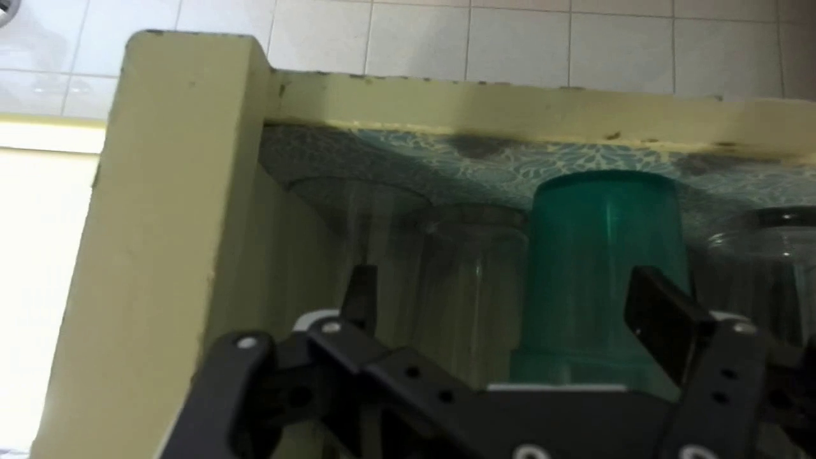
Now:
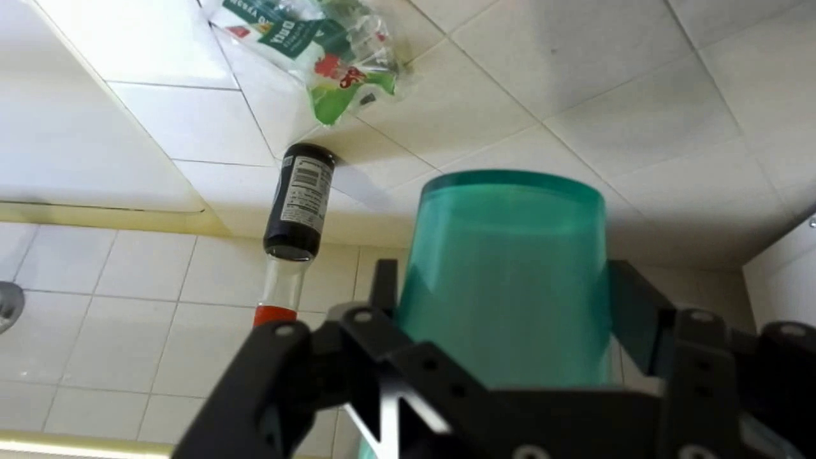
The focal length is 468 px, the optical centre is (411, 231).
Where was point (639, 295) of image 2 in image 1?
on the gripper
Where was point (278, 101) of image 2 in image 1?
out of view
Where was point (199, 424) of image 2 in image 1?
on the gripper
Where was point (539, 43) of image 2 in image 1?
out of view
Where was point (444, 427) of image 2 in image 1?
on the gripper
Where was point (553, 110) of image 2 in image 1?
out of view
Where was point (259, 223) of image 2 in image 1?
out of view
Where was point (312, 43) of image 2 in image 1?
out of view
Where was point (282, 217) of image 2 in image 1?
out of view
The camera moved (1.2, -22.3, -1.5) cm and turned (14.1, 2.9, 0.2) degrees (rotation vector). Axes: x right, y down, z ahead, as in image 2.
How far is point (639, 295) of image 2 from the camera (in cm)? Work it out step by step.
Match in image 1: it moves with the camera, so can't triangulate
Depth ~ 13.5 cm
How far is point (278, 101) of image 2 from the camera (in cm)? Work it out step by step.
Match in image 1: out of view, so can't triangulate
Depth ~ 35.7 cm
